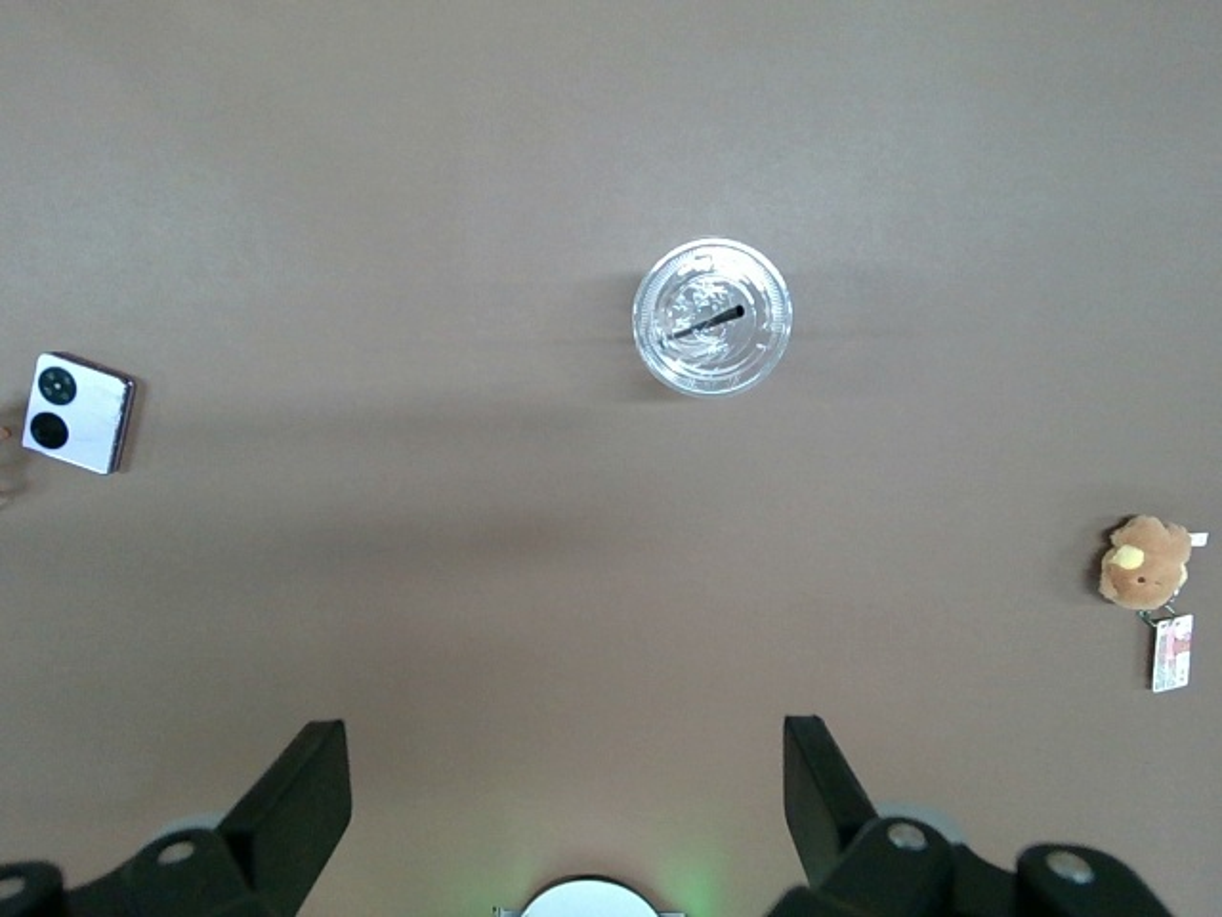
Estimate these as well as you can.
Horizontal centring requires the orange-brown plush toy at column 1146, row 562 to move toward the left.
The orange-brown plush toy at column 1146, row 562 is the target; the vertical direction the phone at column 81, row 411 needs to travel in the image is down.
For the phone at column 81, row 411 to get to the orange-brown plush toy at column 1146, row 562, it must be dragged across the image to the right.
